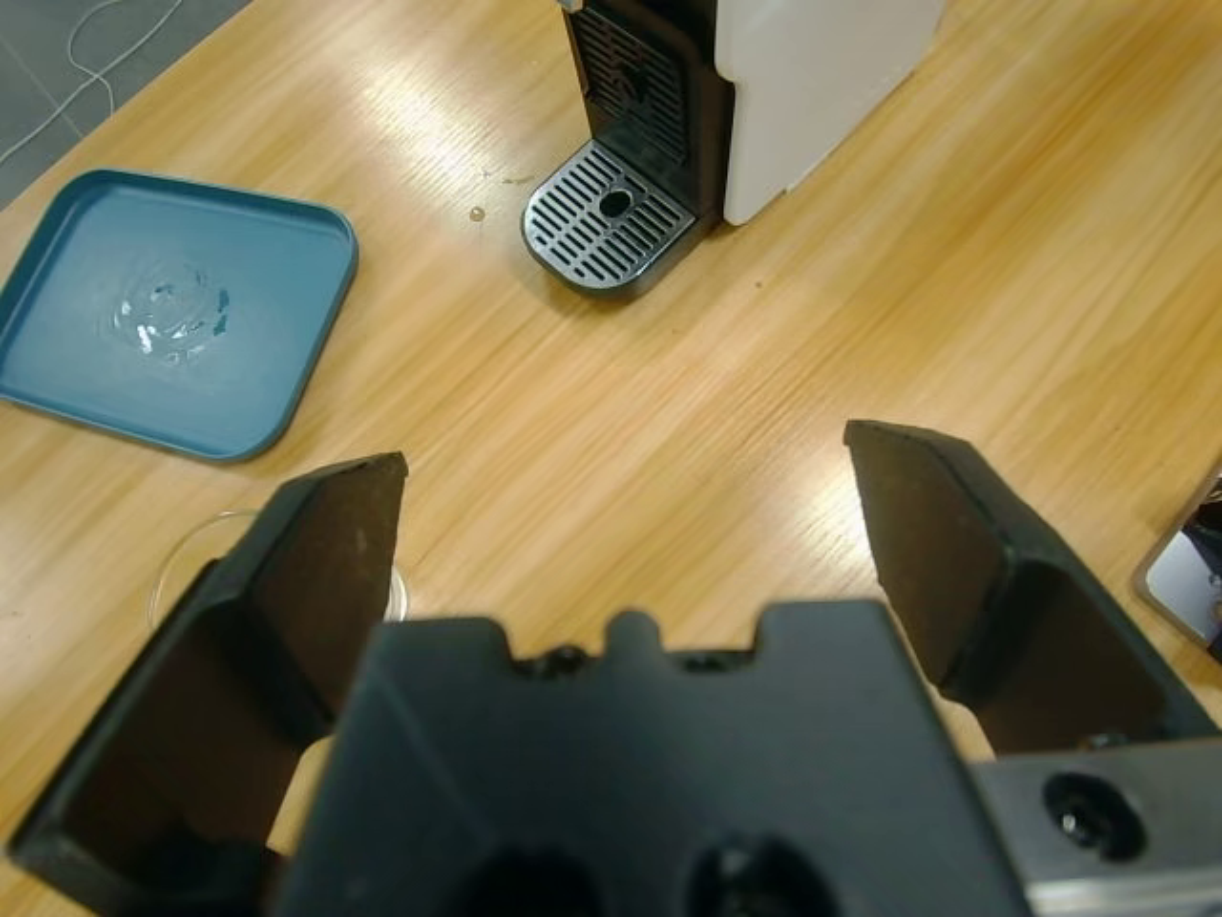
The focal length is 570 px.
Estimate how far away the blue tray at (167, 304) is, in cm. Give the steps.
Actual span: about 17.3 cm
Edges: (133, 435), (205, 185)
Span in pixels = sqrt((205 - 133)^2 + (435 - 185)^2) = 260 px
Depth = focal length * actual span / span in pixels = 570 * 17.3 / 260 = 37.9 cm
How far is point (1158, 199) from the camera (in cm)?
32.0
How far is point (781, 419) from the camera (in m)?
0.309
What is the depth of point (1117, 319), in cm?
30.5
